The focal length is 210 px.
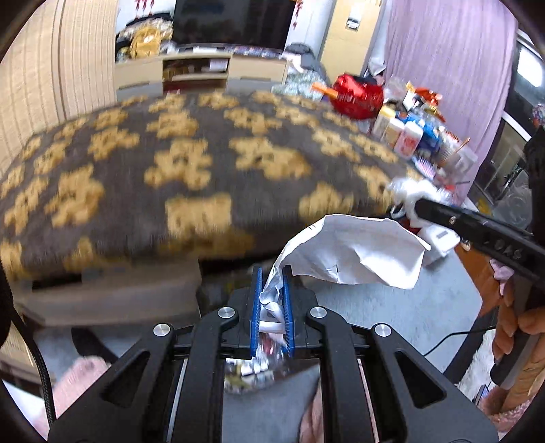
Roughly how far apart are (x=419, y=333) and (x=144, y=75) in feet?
6.98

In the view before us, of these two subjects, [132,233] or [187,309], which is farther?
[187,309]

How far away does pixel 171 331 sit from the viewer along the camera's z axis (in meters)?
0.06

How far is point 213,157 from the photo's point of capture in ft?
1.00

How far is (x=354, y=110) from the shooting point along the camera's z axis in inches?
23.52

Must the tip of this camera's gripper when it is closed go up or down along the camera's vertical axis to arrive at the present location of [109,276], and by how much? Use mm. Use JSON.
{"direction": "down", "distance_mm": 71}

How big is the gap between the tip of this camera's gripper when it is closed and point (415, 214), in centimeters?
13.1

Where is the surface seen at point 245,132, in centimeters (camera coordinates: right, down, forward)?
(-5.3, -16.8, 38.0)

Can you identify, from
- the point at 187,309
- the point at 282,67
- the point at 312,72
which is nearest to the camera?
the point at 187,309

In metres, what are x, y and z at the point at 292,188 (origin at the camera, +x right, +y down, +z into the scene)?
(0.027, -0.043, 0.290)

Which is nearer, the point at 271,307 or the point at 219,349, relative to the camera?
the point at 219,349

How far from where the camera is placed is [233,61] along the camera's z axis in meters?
1.23

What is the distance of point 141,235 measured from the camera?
198 millimetres

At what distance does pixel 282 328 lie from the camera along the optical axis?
0.11 metres

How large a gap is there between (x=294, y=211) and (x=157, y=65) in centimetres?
158.1

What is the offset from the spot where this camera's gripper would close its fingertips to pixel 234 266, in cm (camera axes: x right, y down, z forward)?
(-7.3, 5.5, 26.1)

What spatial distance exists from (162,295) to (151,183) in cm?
23.4

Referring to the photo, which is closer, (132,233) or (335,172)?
(132,233)

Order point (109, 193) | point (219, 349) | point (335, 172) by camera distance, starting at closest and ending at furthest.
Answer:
1. point (219, 349)
2. point (109, 193)
3. point (335, 172)

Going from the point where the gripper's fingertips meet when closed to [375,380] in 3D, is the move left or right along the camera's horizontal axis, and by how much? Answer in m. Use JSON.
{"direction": "right", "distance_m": 0.033}

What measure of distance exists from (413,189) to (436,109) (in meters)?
0.95

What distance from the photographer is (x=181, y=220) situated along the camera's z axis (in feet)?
0.72

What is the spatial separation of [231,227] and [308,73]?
74.59 inches

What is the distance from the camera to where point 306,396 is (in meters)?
0.40

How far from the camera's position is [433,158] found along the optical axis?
557mm

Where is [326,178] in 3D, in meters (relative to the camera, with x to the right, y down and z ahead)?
(0.086, -0.065, 0.323)

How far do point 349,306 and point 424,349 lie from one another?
0.37 meters
